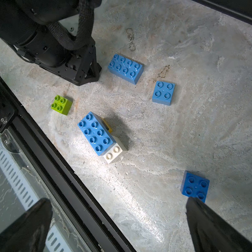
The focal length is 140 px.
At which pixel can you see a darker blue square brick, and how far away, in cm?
[195,187], 21.8 cm

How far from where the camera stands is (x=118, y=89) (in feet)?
0.919

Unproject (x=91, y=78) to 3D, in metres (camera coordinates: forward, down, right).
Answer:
(0.267, -0.085, -0.066)

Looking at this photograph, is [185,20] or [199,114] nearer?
[199,114]

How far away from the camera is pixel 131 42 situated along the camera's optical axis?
286 mm

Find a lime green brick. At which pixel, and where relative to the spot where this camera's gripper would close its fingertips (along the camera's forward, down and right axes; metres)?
[62, 104], offset (0.187, -0.091, -0.126)

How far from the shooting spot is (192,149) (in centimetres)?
24.2

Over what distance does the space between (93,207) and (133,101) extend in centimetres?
20.0

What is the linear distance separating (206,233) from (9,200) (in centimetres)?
39.0

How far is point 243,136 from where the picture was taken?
0.754ft

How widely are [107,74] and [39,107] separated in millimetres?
175

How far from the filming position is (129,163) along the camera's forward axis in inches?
10.23

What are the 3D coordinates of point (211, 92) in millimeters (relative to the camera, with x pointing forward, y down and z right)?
(246, -53, 141)

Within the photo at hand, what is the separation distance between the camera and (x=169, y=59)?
26.7 cm

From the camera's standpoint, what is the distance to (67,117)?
0.297 meters

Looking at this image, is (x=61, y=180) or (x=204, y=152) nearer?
(x=204, y=152)

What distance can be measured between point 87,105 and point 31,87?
6.23 inches

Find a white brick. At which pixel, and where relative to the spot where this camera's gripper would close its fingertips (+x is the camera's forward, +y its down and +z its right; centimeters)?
(113, 153), offset (13.4, -0.7, -1.5)

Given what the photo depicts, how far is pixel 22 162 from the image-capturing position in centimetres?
30.6

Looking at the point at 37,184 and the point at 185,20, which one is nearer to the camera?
the point at 185,20
